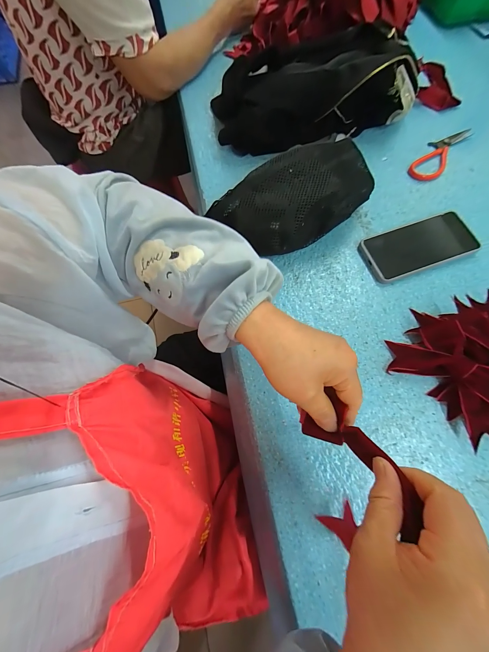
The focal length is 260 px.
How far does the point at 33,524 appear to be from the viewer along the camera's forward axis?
15.1 cm

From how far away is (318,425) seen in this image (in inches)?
9.45

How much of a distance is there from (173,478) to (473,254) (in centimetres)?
49.9

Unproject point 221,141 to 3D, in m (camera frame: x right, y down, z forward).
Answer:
(-0.040, -0.324, 0.461)

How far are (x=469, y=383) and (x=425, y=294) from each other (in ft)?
0.44

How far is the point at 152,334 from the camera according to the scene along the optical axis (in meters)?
0.45

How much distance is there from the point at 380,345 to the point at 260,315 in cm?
22.2

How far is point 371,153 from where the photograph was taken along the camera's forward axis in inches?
18.39

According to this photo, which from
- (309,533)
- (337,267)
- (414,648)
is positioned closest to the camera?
(414,648)

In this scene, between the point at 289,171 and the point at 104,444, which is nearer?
the point at 104,444

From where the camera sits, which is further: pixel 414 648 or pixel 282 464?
pixel 282 464

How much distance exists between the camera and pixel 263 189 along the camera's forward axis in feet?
1.14

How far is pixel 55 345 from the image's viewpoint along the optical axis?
7.97 inches

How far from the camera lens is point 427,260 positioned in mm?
382

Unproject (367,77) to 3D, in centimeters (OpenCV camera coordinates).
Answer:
(18.4, -37.4, 39.6)

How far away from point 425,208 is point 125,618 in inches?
23.05

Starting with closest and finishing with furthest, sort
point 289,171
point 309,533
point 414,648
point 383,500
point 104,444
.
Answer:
point 414,648 → point 383,500 → point 104,444 → point 309,533 → point 289,171

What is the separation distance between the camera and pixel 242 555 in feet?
1.08

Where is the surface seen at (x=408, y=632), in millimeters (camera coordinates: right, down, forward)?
(78, 146, 125)

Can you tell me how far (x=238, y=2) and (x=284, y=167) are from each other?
0.49 metres

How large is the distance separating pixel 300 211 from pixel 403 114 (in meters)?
0.31

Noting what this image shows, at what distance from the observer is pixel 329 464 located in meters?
0.31
